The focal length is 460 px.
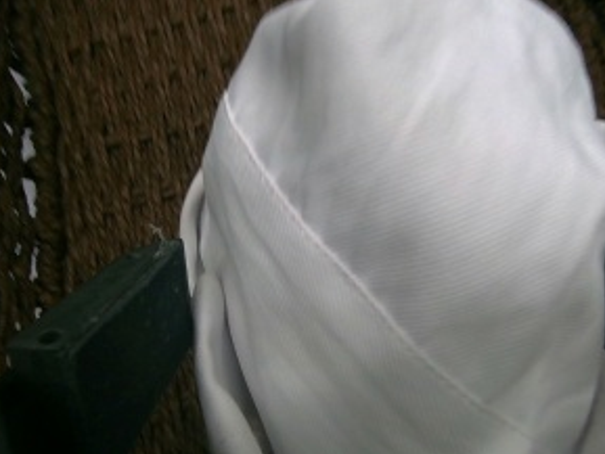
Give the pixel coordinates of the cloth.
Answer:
[405, 254]

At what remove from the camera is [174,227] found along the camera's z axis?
180mm

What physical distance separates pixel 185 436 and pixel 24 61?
168 mm

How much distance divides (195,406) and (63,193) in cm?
9.9

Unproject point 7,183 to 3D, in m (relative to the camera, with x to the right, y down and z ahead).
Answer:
(-0.105, -0.016, 0.173)

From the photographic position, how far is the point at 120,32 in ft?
0.691

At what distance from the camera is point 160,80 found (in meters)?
0.201

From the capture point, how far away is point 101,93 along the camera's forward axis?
0.201 meters

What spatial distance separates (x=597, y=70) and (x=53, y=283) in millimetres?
235

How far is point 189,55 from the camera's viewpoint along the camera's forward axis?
20.4cm

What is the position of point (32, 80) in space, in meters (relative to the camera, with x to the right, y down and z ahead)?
(-0.112, -0.061, 0.201)

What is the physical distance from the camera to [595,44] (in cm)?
19.1

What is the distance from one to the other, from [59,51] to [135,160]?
6.6cm

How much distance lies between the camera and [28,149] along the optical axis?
190mm

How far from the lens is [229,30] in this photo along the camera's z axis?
207mm
